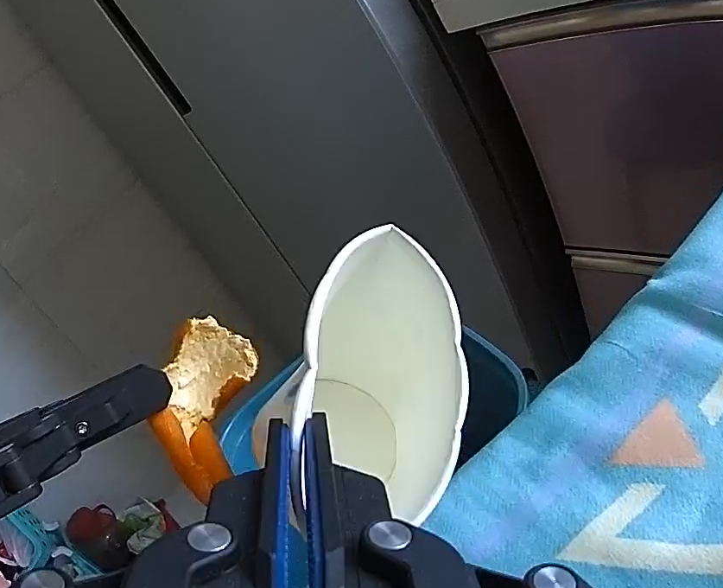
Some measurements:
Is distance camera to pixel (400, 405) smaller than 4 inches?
no
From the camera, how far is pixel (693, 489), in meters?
0.141 meters
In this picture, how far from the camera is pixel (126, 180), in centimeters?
122.8 centimeters
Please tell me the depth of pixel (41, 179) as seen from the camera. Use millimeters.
1084 millimeters
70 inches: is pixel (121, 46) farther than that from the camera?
no
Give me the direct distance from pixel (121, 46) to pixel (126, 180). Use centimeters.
47.1 centimeters
